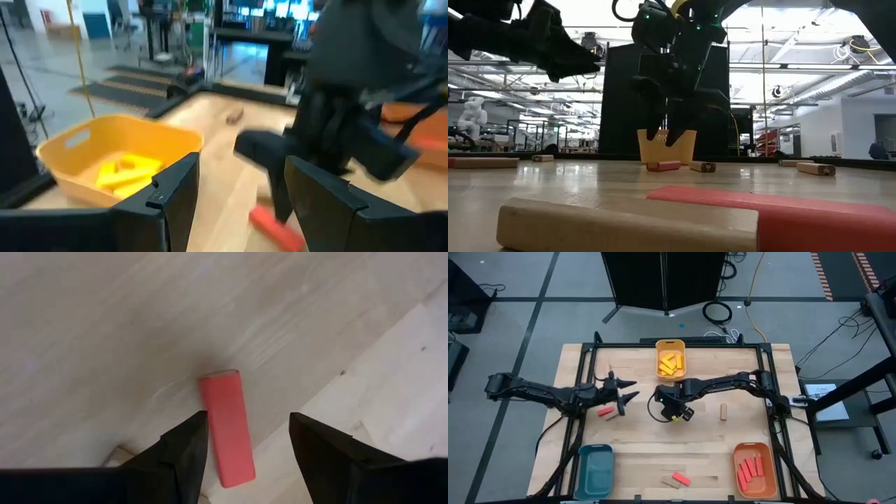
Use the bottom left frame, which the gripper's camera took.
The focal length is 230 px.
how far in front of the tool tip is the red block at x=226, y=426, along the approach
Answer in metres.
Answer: 0.024
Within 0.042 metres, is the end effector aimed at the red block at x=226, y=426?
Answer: Yes.
